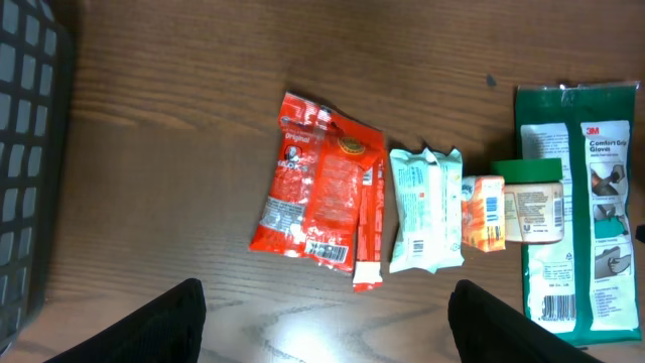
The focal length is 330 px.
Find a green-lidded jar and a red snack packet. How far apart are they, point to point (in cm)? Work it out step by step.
Green-lidded jar: at (534, 191), depth: about 31.7 cm
Red snack packet: at (330, 149), depth: about 32.2 cm
Offset in the image plane: about 20.4 cm
Depth offset = 32.2 - 31.7 = 0.5 cm
Distance = sqrt(offset in the image plane^2 + depth offset^2) = sqrt(20.4^2 + 0.5^2) = 20.4 cm
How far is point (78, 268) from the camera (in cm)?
33.7
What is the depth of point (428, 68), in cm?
36.8
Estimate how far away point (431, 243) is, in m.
0.34
